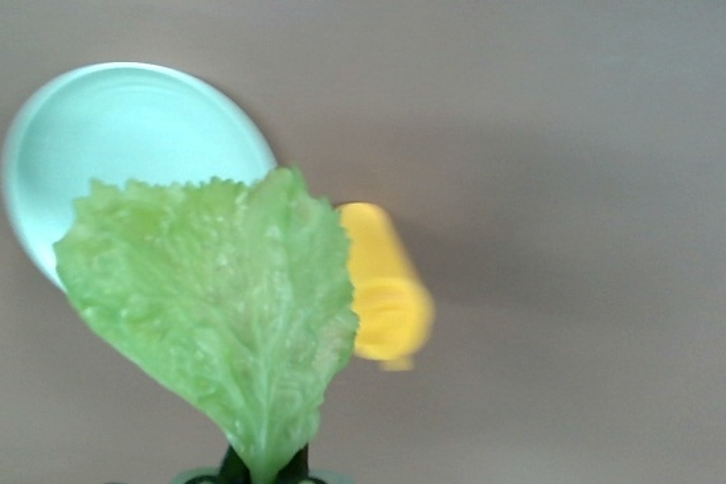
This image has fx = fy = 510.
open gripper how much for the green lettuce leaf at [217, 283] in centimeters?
It measures about 7.9 cm.
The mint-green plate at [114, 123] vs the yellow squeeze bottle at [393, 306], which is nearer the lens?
The yellow squeeze bottle sits closer.
